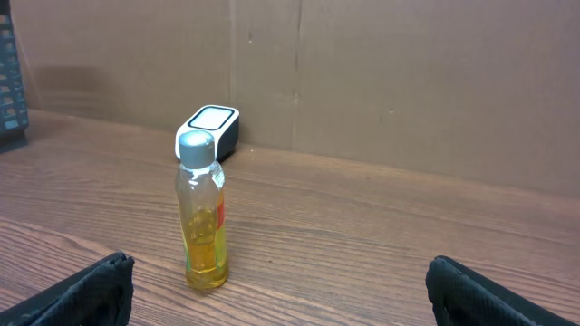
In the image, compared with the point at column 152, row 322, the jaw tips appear higher.
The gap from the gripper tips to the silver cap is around 18.5 centimeters.
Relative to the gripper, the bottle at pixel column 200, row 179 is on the left.
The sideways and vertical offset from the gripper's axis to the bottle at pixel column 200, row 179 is 7.9 centimeters left and 5.3 centimeters down.
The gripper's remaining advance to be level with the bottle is 16.0 centimeters.
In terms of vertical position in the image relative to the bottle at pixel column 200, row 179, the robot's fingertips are further down.
